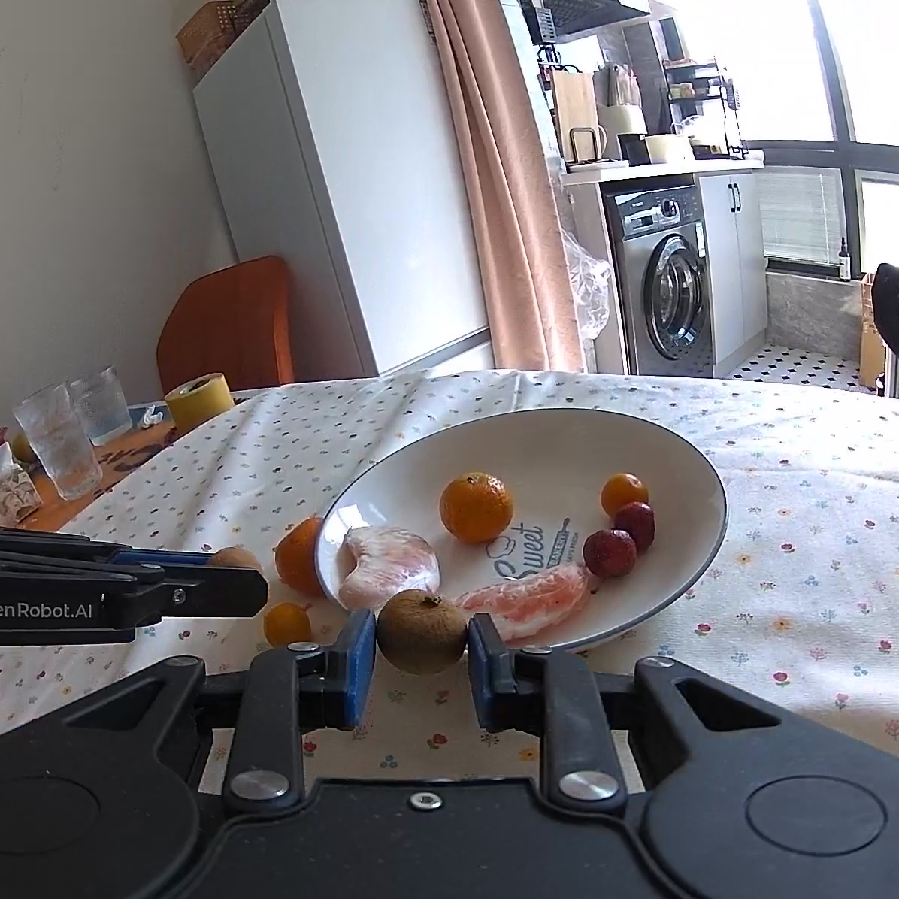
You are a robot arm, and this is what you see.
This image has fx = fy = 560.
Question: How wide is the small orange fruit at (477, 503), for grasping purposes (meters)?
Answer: 0.038

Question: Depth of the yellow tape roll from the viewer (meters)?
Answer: 0.614

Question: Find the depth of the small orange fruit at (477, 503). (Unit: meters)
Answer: 0.294

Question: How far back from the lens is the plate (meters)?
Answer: 0.338

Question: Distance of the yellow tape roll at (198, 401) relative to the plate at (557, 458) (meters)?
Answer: 0.452

